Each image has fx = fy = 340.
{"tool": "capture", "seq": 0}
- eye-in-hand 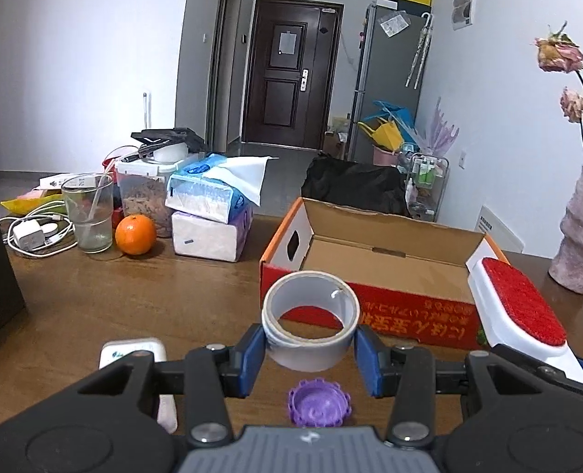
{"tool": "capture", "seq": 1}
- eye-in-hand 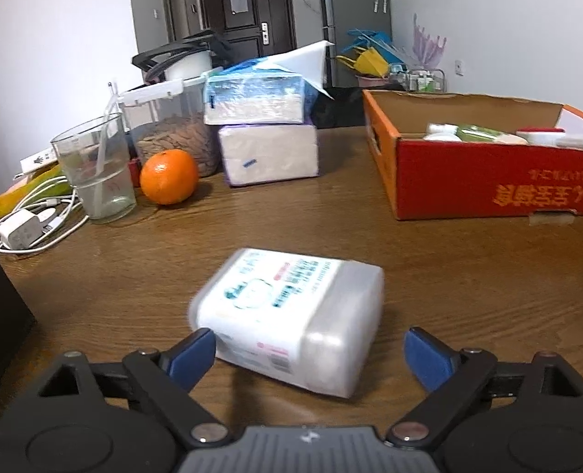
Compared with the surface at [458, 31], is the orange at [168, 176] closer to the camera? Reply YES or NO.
YES.
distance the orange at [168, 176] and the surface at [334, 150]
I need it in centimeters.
21
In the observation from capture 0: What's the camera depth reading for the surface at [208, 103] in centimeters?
333
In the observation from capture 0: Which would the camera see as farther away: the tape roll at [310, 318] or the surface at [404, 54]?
surface at [404, 54]
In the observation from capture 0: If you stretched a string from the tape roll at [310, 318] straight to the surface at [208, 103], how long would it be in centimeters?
341
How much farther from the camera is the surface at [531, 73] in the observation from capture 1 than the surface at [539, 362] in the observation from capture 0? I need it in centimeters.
86
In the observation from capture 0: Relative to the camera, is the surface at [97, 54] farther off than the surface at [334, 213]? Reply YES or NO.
YES.
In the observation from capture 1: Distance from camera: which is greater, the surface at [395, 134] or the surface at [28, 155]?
surface at [28, 155]
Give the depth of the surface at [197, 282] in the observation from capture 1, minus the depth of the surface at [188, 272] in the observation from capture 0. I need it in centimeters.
-22
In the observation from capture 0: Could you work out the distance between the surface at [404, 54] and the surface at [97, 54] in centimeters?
265
